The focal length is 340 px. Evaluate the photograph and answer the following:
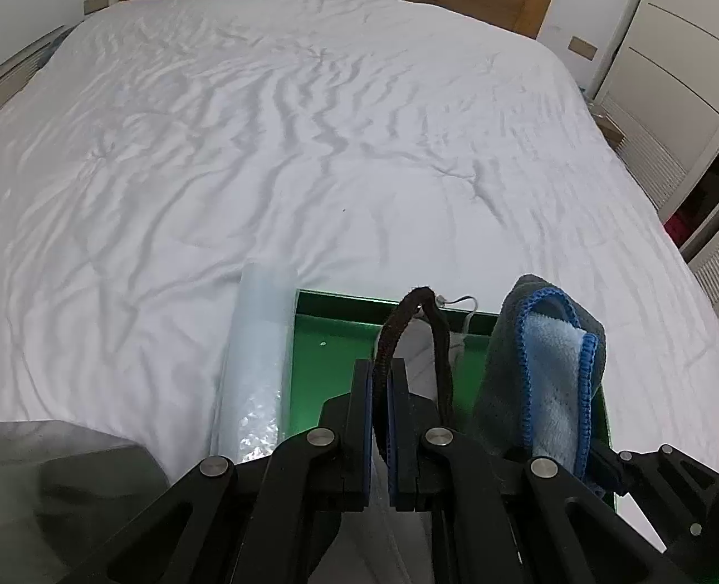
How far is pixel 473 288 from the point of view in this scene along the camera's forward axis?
0.302 meters

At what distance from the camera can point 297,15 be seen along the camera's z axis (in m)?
0.667

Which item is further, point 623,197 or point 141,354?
point 623,197

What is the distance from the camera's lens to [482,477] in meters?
0.061

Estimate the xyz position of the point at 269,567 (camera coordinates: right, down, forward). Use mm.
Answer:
(-15, 45, 41)

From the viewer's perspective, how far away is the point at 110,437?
0.182 metres

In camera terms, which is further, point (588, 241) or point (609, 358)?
point (588, 241)

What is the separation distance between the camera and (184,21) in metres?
0.599

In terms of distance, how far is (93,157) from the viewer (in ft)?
1.083

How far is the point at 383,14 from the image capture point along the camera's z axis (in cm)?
69.7

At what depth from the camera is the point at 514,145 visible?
483 millimetres

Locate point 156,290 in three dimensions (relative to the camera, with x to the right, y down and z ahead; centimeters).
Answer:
(-16.7, 0.0, 24.7)

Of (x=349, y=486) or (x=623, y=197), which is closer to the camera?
(x=349, y=486)

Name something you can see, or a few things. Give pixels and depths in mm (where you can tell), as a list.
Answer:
- wrinkled white sheet (260, 129): 397 mm
- green tray (328, 335): 263 mm
- black elastic hair band (417, 335)

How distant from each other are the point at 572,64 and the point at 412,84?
4.067 ft

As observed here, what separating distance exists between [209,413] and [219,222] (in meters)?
0.172

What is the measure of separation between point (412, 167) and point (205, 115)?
11.85 inches

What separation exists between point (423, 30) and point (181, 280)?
0.848 meters
